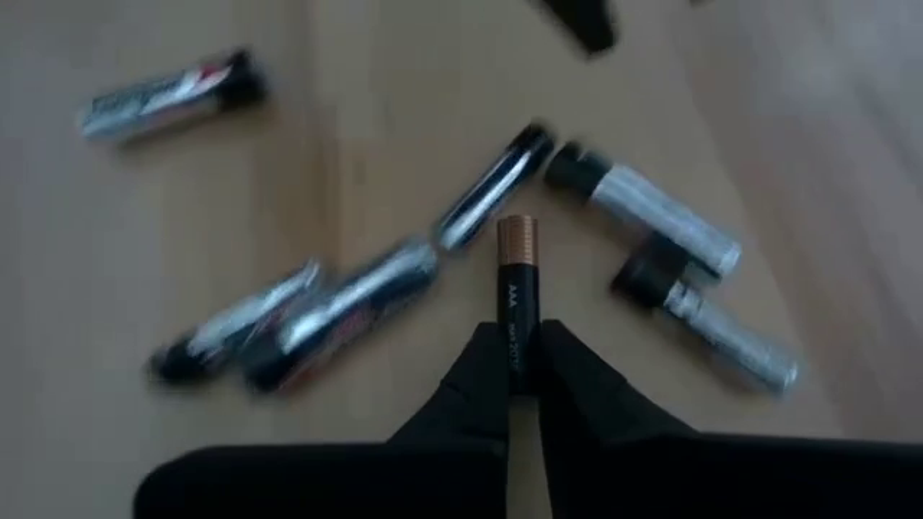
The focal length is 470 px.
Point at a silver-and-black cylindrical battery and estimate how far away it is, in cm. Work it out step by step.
Position in the image: (219, 85)
Edge pixels: (81, 126), (258, 73)
Apparent span = √((258 − 81)² + (126 − 73)²) = 185 px
True span ≈ 4.8 cm
Depth = focal length × true span / apparent span = 470 × 4.8 / 185 = 12.2 cm
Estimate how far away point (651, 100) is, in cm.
13.1
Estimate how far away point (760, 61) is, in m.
0.14
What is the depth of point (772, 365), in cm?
10.2
